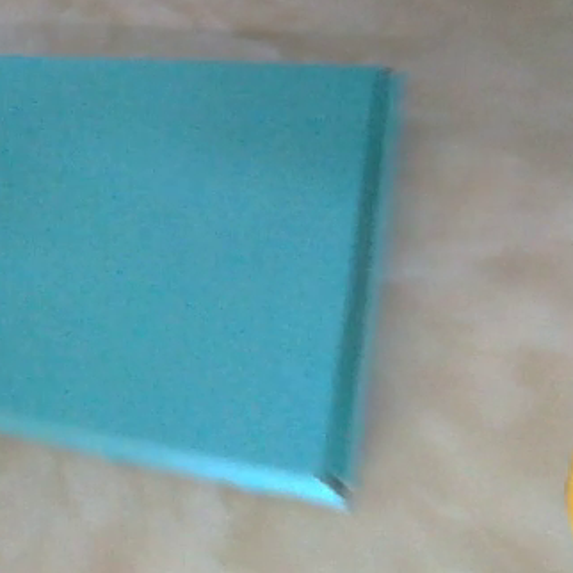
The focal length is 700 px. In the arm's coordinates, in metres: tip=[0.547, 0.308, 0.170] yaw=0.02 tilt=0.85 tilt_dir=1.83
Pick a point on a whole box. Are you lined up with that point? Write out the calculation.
Whole box: at (116, 267)
Going straight down, the gripper lands at: (330, 468)
Gap right in the picture ~ -0.066 m
Gap up in the picture ~ 0.063 m
Picture right, in the arm's axes = (cos(yaw), sin(yaw)) = (cos(0.02), sin(0.02)) = (1.000, 0.020)
Picture up, in the arm's axes = (-sin(yaw), cos(yaw)) = (-0.020, 1.000)
Move = gap right * picture right + gap up * picture up = -0.066 * (1.000, 0.020) + 0.063 * (-0.020, 1.000) = (-0.067, 0.062) m
New position = tip + move = (0.547, 0.308) + (-0.067, 0.062) = (0.480, 0.370) m
Length of the move = sqrt((-0.067)**2 + 0.062**2) = 0.091 m
Lined up (within 0.02 m)? 0.091 >= 0.02, so no
